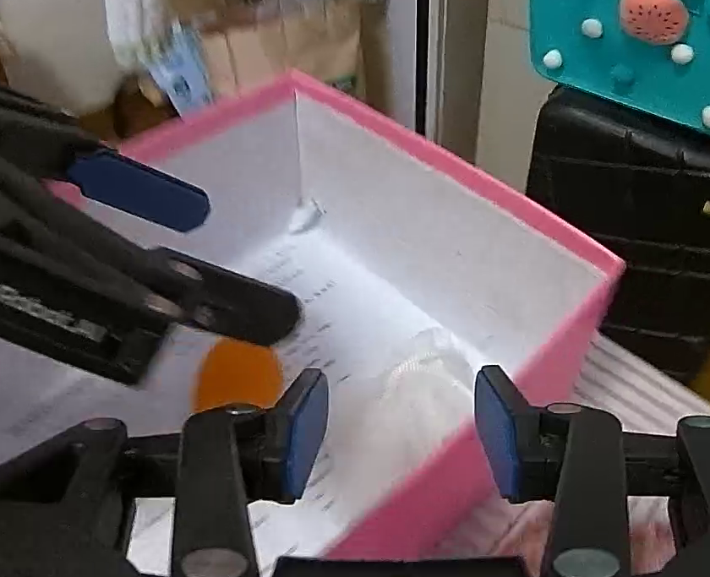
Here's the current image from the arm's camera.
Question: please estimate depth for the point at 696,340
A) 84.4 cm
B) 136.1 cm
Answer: A

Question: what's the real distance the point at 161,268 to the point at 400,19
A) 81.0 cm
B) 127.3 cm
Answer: B

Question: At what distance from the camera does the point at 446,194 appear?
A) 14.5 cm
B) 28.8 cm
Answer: B

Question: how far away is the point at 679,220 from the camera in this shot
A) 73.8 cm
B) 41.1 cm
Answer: A

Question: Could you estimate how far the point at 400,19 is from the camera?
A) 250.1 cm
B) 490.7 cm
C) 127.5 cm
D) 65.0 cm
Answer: C

